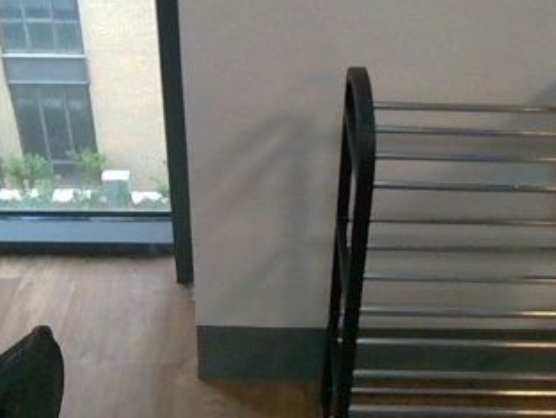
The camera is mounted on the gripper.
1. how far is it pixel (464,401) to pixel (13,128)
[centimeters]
roughly 95.6 centimeters
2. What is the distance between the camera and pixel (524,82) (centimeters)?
That's 71.9 centimeters.
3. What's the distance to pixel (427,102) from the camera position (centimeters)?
It's about 73.7 centimeters away.
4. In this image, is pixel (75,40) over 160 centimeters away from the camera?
no
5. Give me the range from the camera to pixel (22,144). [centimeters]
Close to 138.0 centimeters.
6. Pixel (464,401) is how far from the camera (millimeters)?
Roughly 976 millimeters.
